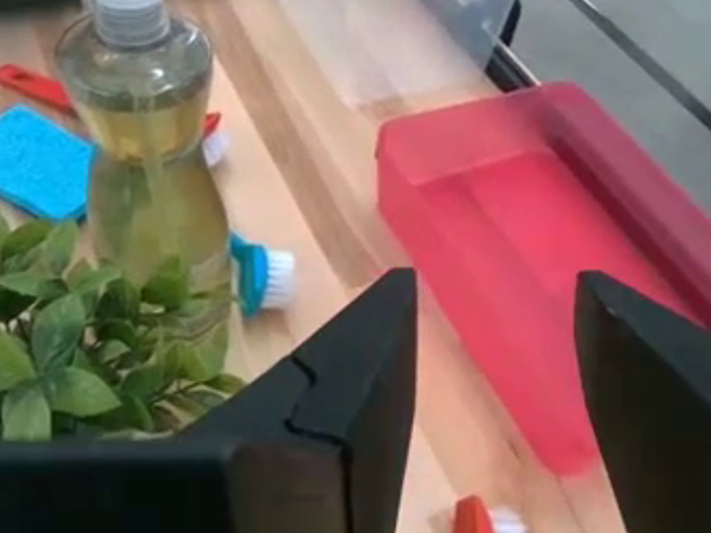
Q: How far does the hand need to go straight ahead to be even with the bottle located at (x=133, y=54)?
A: 18.4cm
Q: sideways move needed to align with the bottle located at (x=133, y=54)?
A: Left 13.1cm
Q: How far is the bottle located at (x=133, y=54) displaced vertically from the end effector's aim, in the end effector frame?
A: Up 0.3cm
